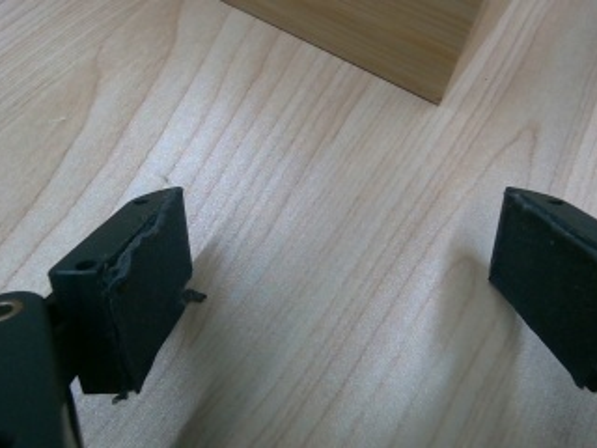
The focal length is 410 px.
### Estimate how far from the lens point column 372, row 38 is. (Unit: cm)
~11.7 cm.

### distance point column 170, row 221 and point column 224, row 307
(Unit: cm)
~2.7 cm.

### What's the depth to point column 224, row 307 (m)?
~0.098 m.

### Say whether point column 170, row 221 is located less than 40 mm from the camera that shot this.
Nope.

